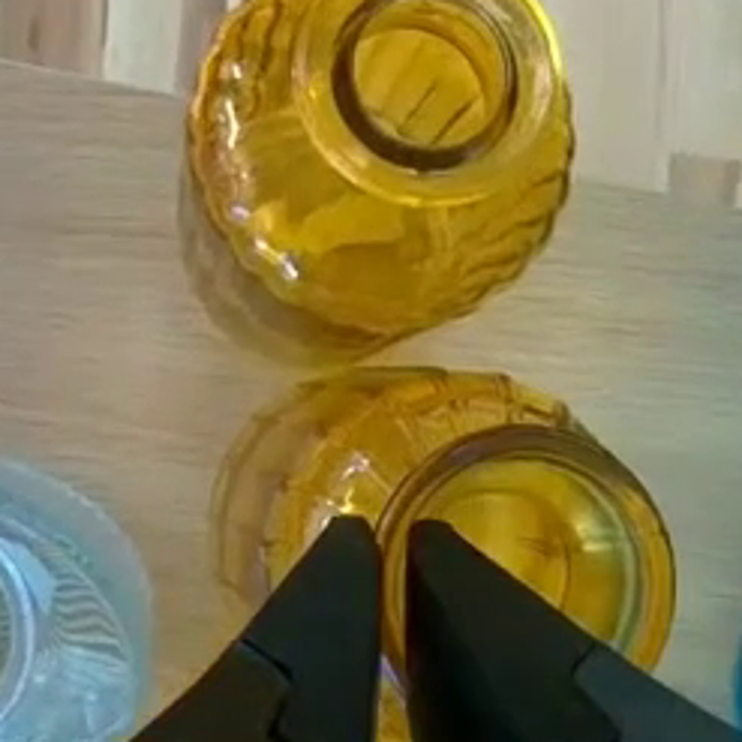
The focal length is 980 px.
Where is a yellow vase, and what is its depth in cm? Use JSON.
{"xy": [380, 112], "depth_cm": 12.5}
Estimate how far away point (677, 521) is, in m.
0.228
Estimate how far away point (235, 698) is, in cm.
6.5
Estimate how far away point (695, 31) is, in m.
0.398
